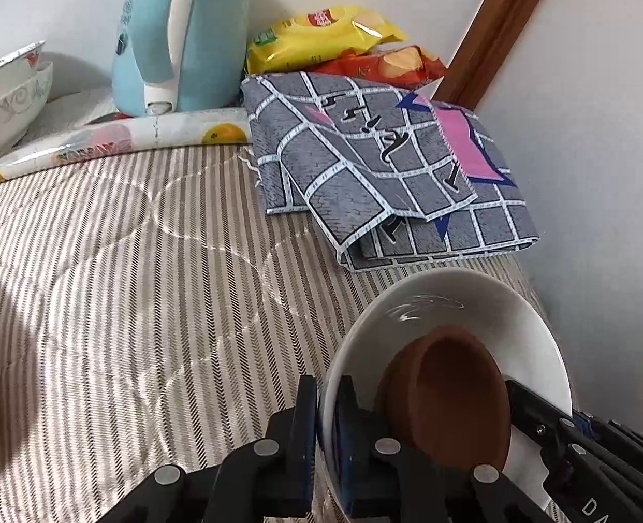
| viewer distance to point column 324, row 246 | 23 centimetres |
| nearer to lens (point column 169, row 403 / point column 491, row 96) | Point column 169, row 403 |
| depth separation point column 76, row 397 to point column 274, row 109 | 9 centimetres |
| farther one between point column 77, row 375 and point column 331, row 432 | Point column 77, row 375 |
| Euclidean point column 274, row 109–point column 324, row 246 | 11 centimetres |
